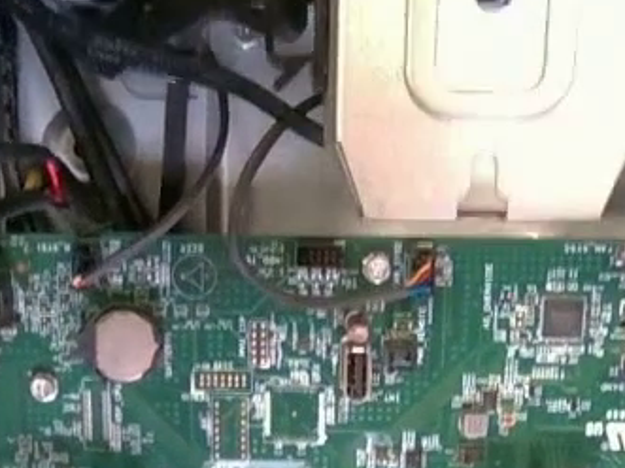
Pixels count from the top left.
What is the depth value of the point at [578, 446]? about 21.1cm
Between the beige bracket near [488, 25] and the point at [333, 212], how far is it? about 10.2cm
Which of these is closer to the viewer: the board near [440, 423] or the beige bracket near [488, 25]? the beige bracket
